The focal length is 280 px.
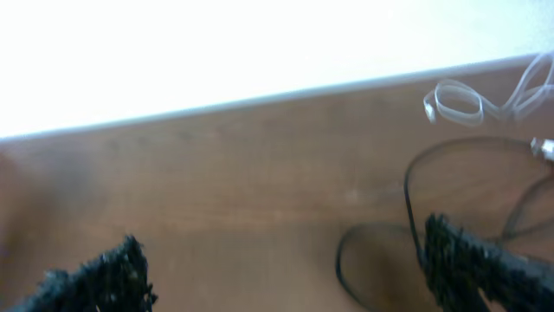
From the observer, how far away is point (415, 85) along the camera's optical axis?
0.569 metres

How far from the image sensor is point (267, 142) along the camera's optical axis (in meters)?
0.548

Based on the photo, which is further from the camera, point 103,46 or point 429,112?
point 103,46

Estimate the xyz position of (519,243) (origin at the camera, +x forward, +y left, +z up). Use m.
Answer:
(0.318, -0.281, -0.101)

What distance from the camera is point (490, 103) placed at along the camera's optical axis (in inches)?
19.05

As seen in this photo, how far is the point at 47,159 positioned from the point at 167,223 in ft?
1.559

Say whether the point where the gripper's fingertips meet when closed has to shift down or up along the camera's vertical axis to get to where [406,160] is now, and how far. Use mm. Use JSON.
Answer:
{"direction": "up", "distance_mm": 25}

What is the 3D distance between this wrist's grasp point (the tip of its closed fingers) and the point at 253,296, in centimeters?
28.8

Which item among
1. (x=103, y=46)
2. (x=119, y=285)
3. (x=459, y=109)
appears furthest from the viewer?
(x=103, y=46)

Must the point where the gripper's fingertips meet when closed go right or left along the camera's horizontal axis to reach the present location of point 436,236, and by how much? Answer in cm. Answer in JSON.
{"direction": "right", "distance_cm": 4.9}

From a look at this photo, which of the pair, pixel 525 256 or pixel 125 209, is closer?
pixel 525 256

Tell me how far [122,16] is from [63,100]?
0.323 meters

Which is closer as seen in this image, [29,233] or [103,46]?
[29,233]

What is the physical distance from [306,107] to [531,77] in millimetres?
411

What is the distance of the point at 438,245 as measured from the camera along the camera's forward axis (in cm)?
8.3

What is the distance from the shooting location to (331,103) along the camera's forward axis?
0.590 meters

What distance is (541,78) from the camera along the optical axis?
49.8cm

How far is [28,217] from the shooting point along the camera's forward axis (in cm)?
55.4

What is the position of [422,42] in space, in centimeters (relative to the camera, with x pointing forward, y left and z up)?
(55.4, -29.5, 22.2)

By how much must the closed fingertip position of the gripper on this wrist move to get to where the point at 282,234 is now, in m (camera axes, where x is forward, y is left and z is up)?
(0.302, -0.012, -0.078)

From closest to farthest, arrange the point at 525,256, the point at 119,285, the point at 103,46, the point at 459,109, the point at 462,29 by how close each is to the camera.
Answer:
1. the point at 119,285
2. the point at 525,256
3. the point at 459,109
4. the point at 462,29
5. the point at 103,46

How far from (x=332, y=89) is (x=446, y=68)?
23.6 centimetres

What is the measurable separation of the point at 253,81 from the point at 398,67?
12.46 inches

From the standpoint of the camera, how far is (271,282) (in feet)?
1.156

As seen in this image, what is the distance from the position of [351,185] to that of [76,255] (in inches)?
18.01

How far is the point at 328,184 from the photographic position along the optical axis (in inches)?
17.41

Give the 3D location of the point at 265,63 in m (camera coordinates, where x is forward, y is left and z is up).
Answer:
(0.613, 0.019, 0.198)
